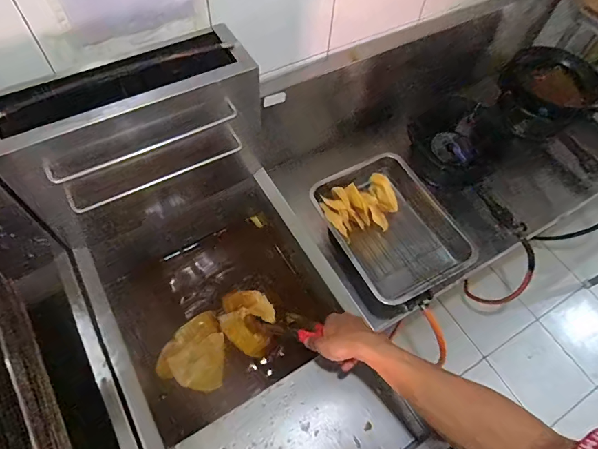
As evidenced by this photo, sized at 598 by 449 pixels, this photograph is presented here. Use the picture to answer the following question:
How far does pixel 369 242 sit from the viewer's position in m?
0.927

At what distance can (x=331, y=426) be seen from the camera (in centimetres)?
67.4

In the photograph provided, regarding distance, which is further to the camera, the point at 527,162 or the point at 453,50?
the point at 527,162

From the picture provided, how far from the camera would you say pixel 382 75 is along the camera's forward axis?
122.0cm

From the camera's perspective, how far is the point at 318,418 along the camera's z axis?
67.9cm

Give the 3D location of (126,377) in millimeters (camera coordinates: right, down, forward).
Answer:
(-270, 239, 626)

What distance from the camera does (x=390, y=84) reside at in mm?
1222

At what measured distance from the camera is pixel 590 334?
1.576 metres

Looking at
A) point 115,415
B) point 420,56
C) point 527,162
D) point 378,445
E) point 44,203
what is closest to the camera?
point 115,415

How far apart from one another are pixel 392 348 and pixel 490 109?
1061 millimetres

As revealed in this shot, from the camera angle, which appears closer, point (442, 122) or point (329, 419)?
point (329, 419)

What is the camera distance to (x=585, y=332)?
5.179 ft

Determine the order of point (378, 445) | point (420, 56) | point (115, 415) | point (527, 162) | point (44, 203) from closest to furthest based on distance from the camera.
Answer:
point (115, 415) → point (378, 445) → point (44, 203) → point (420, 56) → point (527, 162)

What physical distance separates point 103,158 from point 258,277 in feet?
1.328

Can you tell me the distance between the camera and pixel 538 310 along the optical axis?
5.264 feet

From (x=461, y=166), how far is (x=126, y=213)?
92.1 centimetres

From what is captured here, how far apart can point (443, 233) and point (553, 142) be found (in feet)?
2.131

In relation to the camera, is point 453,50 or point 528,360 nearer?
point 453,50

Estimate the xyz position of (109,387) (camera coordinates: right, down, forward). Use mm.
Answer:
(-291, 250, 612)

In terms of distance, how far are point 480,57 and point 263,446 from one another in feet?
3.931

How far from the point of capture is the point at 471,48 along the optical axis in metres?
1.195

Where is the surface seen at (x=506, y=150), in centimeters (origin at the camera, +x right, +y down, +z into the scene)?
(73.3, -26.1, 141.0)

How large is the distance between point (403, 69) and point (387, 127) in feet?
0.571
